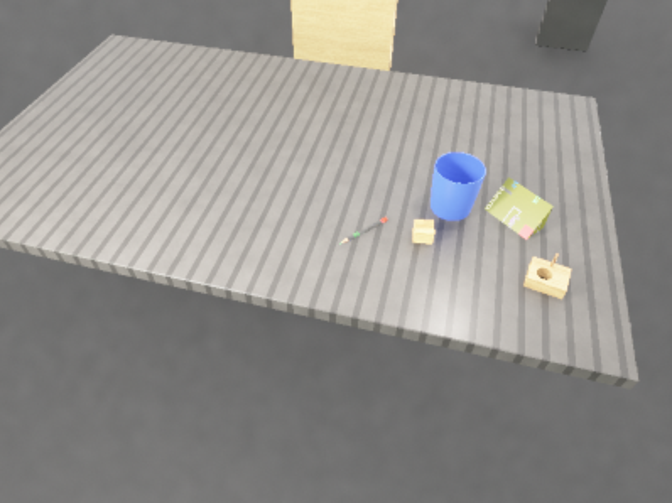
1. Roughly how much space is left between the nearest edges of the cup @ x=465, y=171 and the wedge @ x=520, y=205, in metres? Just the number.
0.026
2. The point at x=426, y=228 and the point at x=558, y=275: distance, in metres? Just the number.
0.229
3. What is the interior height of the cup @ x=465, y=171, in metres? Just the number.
0.092
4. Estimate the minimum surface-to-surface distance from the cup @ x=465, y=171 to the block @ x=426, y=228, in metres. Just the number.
0.038
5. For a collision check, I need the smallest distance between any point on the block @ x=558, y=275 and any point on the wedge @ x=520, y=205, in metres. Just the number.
0.060
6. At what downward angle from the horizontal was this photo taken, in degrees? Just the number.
49
